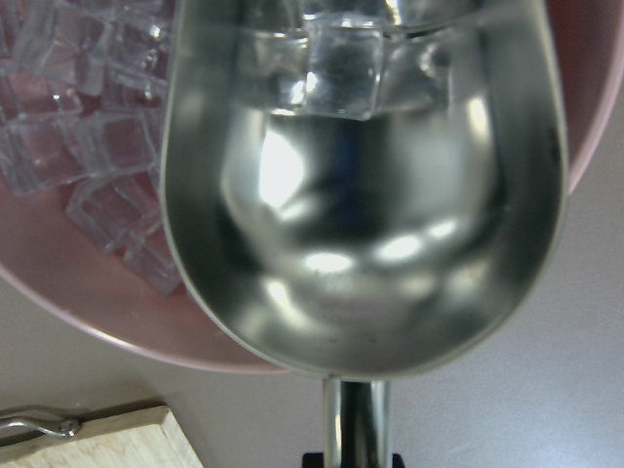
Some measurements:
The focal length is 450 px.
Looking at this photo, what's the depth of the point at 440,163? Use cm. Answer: Approximately 13.4 centimeters
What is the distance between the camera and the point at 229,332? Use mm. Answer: Approximately 126 millimeters
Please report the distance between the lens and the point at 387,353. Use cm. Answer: Approximately 12.0 centimeters
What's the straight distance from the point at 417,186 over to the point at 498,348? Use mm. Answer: Approximately 175 millimeters
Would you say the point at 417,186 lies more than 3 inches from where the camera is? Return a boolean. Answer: True
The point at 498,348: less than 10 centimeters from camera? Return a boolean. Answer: False
